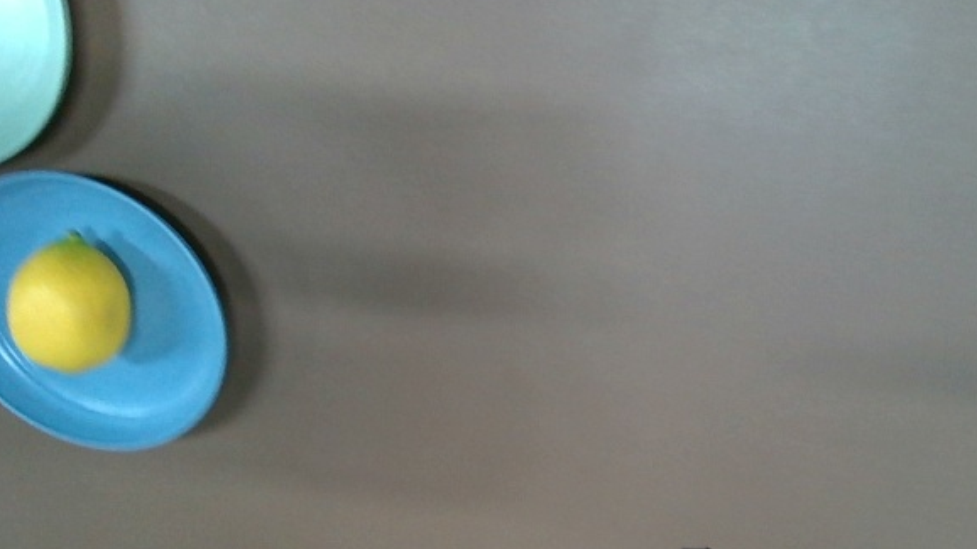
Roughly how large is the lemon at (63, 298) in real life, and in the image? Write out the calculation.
True size ≈ 7.9 cm
Edge pixels: (39, 250), (97, 366)
Apparent size = √((97 - 39)² + (366 - 250)²) = 130 px
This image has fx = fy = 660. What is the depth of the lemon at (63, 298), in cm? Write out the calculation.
Distance = focal length · true size / apparent size = 660 · 7.9 / 130 = 40.1 cm
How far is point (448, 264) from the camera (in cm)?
42.7
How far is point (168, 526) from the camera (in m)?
0.52
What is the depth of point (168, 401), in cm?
46.8
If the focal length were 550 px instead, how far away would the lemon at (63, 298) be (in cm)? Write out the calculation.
Distance = focal length · true size / apparent size = 550 · 7.9 / 130 = 33.4 cm
